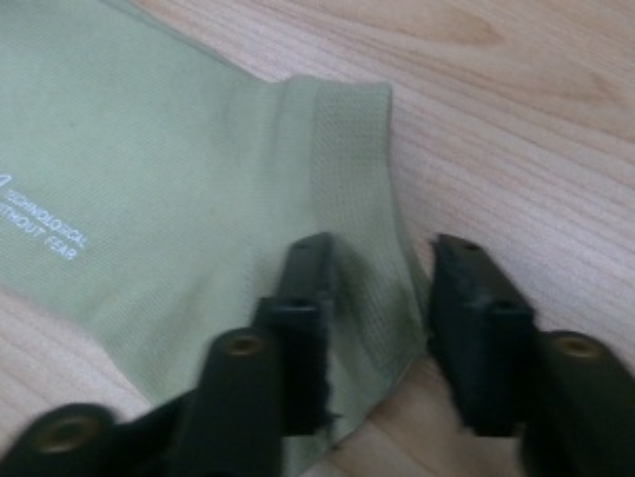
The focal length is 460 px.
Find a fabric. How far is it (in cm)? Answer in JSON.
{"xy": [119, 174], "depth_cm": 12.9}
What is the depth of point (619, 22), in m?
0.135
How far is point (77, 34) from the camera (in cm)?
13.5
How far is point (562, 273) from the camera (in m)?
0.123
